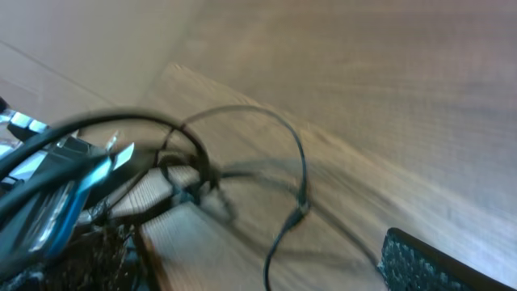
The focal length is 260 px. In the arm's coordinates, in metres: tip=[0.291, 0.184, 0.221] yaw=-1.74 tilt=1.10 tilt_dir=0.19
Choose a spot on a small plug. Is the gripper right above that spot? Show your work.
Small plug: at (300, 194)
Going straight down, the gripper lands at: (390, 283)
Gap right in the image ≈ -0.089 m
Gap up in the image ≈ 0.114 m
Image right, in the arm's axes = (cos(yaw), sin(yaw)) = (cos(-1.74), sin(-1.74)) = (-0.168, -0.986)
Image up, in the arm's axes = (-sin(yaw), cos(yaw)) = (0.986, -0.168)
Move = gap right × image right + gap up × image up = -0.089 × (-0.168, -0.986) + 0.114 × (0.986, -0.168) = (0.127, 0.069) m
Target = tip + move = (0.291, 0.184) + (0.127, 0.069) = (0.418, 0.253) m
Length of the move = √(0.127² + 0.069²) = 0.145 m
Lined up (within 0.02 m)? 0.145 ≥ 0.02, so no
